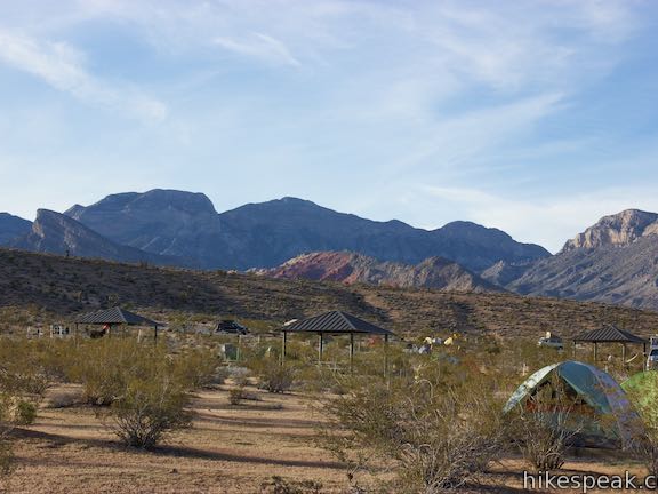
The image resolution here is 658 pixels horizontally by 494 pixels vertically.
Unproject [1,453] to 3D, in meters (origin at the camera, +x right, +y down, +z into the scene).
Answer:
(-3.44, 2.17, 7.92)

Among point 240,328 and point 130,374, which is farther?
point 240,328

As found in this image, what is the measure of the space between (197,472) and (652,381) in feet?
25.3

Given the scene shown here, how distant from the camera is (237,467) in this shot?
1157cm

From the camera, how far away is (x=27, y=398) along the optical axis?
1708cm

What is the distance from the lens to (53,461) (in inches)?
440

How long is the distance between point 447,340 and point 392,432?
3653cm

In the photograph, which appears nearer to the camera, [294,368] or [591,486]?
[591,486]

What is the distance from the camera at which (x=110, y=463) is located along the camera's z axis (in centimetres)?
1117

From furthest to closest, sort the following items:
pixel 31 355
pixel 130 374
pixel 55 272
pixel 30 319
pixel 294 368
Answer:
pixel 55 272, pixel 30 319, pixel 294 368, pixel 31 355, pixel 130 374

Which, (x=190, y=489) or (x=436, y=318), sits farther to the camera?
(x=436, y=318)

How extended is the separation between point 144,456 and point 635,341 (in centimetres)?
2765

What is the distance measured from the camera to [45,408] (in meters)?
17.2

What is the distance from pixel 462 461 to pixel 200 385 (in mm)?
14059

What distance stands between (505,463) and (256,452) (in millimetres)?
4215

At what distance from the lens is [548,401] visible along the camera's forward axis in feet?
37.6

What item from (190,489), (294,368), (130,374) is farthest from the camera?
(294,368)

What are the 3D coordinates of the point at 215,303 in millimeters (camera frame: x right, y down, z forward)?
(-9402, 4683, 62475)

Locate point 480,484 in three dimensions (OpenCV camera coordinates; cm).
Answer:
(203, 319, 1018)

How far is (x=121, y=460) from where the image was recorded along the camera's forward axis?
37.7 ft

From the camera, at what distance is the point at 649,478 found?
438 inches

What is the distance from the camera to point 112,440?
13.0 meters

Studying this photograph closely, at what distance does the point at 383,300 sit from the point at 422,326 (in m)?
9.01
